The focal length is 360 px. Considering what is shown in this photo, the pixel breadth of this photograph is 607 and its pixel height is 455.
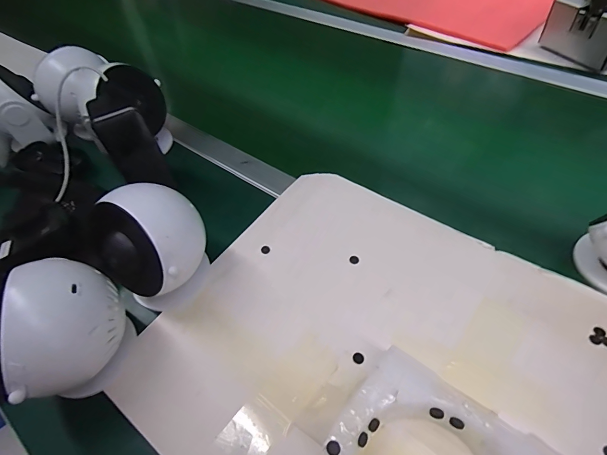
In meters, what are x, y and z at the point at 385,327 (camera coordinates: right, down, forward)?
(0.080, 0.097, 0.356)

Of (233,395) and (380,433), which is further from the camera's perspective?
(233,395)

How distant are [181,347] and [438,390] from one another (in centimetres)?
23.2

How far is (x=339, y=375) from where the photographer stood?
32.8 cm

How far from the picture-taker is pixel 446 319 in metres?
0.354

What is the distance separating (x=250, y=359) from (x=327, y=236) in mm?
160

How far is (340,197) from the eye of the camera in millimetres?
449

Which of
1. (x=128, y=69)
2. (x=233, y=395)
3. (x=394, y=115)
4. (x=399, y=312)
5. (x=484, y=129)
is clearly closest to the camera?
(x=233, y=395)

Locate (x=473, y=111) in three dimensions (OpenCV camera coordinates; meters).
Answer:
(0.518, -0.354, 1.113)

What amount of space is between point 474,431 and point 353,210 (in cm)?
24.9

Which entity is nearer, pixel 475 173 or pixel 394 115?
pixel 475 173

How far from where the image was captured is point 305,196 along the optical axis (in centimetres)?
45.8

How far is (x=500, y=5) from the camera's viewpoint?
794 millimetres

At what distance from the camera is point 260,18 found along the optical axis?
1743mm

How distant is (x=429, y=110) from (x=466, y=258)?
0.937 meters

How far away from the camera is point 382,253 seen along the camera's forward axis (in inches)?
15.96

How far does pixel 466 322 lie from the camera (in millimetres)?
350

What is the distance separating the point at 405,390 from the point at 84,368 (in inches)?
10.04

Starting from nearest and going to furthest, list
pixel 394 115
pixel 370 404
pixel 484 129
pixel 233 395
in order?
pixel 370 404 < pixel 233 395 < pixel 484 129 < pixel 394 115

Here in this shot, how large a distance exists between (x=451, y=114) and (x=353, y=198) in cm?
88.3

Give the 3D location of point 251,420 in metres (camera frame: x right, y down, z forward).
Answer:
(-0.044, 0.165, 0.311)

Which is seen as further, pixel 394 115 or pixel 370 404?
pixel 394 115

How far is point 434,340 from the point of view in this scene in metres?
0.344
